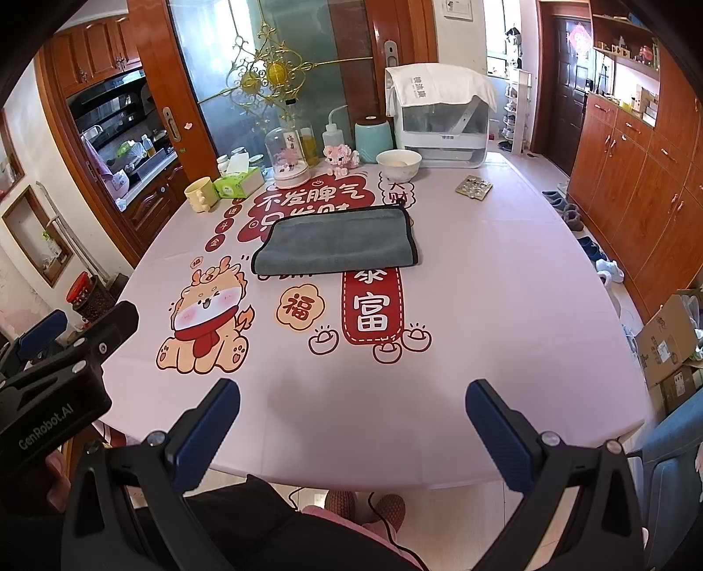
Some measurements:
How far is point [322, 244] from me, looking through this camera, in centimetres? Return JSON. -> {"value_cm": 50.2}
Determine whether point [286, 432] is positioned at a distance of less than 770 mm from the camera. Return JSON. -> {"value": true}
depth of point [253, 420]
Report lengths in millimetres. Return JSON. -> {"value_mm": 326}
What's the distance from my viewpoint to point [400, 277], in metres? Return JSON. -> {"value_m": 0.441}
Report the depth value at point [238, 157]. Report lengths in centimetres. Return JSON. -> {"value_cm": 67.5}
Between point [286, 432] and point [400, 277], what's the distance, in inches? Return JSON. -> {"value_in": 11.7}
